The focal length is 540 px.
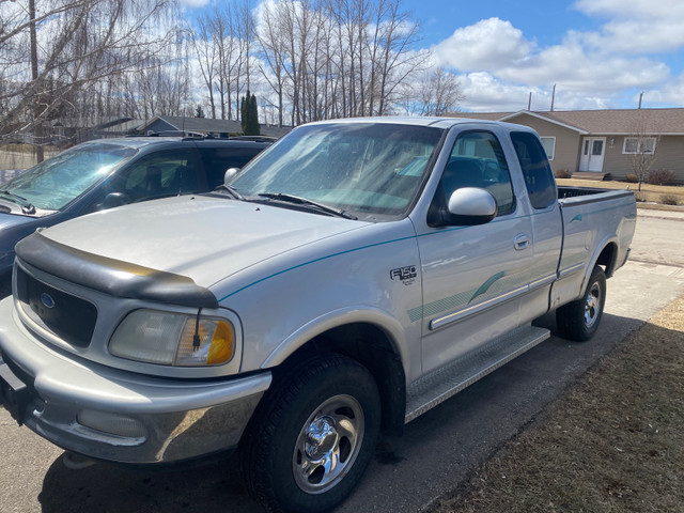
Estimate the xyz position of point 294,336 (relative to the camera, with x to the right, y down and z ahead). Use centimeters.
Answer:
(-20, 34, 231)

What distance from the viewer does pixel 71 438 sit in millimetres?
2178

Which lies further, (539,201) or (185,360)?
(539,201)

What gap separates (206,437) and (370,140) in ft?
7.30

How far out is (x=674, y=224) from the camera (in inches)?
596

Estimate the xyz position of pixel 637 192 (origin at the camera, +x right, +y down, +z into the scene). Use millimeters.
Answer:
(13332, -2869, 24297)

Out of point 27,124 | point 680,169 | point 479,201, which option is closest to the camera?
point 479,201

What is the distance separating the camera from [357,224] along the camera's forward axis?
9.21 feet

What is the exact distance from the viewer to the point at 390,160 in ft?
11.2

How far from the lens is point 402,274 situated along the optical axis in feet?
9.27

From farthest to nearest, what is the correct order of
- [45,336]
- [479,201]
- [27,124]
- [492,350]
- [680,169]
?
[680,169] > [27,124] > [492,350] > [479,201] > [45,336]

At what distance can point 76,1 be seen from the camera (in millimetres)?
10125

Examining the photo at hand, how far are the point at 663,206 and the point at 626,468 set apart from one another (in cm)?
1922

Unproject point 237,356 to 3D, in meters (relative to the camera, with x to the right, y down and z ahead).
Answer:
(-0.42, 0.40, 2.17)

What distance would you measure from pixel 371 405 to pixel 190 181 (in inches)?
150

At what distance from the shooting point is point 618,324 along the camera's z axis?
607 cm

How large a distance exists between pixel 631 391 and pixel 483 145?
232 centimetres

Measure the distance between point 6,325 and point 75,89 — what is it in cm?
1003

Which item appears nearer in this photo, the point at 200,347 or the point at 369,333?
the point at 200,347

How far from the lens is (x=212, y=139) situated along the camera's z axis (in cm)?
639

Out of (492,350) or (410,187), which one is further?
(492,350)

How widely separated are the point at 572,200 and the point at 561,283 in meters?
0.75

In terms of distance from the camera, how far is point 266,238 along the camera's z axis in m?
2.57
